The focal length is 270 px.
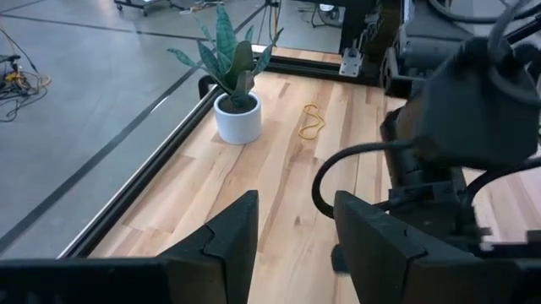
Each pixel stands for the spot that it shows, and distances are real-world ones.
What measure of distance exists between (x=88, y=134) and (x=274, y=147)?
1.841 m

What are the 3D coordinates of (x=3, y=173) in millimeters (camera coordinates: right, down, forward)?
(-1610, 114, 1623)

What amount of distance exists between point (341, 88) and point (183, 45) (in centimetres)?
248.4

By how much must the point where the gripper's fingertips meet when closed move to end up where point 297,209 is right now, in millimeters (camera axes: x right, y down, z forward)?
(26, 63, 297)

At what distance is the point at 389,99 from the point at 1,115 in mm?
2626

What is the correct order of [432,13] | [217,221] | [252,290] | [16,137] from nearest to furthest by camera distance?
[217,221] → [432,13] → [252,290] → [16,137]

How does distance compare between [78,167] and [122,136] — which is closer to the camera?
[78,167]

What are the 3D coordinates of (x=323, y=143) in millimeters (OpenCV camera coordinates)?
(91, -21, 495)

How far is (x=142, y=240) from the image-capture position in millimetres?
380

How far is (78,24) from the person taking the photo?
2.961 meters

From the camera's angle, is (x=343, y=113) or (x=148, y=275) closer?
(x=148, y=275)

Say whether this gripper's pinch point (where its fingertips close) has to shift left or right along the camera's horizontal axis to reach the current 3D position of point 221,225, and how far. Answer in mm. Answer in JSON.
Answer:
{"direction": "left", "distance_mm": 24}

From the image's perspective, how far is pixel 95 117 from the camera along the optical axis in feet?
6.384

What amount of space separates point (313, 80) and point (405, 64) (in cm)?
42.9

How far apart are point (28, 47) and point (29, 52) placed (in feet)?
0.366

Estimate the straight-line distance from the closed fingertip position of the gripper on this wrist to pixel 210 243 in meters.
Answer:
0.052

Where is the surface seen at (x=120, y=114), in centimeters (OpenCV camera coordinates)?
(-110.6, -29.2, 197.5)

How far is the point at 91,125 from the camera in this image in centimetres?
189.3

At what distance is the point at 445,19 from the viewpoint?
0.202 meters

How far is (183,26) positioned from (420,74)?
3.238 meters

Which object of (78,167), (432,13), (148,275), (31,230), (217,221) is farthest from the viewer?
(78,167)

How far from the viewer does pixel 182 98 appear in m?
2.095

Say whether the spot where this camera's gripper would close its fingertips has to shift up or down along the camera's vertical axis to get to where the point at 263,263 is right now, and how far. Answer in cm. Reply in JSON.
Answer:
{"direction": "down", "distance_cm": 12.3}

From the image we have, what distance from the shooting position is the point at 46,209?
1461 millimetres

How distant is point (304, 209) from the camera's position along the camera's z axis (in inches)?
16.05

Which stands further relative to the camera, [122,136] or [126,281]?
[122,136]

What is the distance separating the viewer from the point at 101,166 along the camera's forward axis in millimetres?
1652
